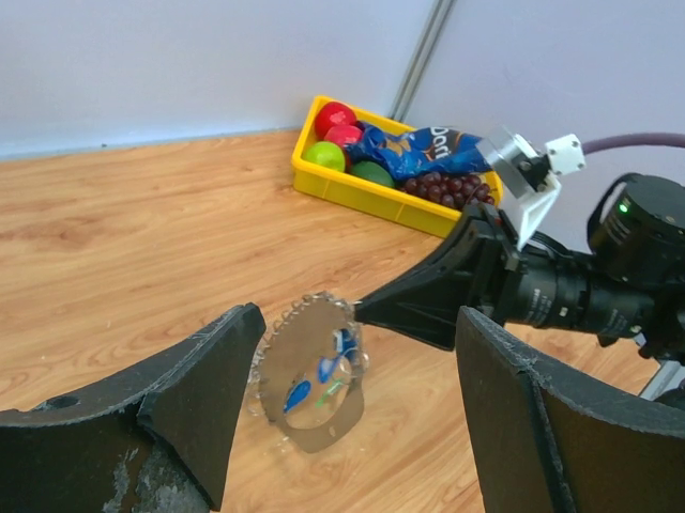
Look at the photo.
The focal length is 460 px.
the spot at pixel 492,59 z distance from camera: 874mm.
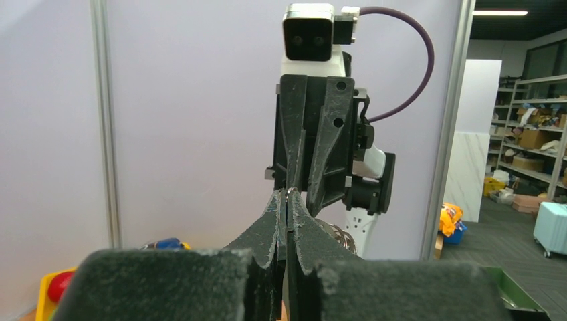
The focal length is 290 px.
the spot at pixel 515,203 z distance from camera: 4309mm.
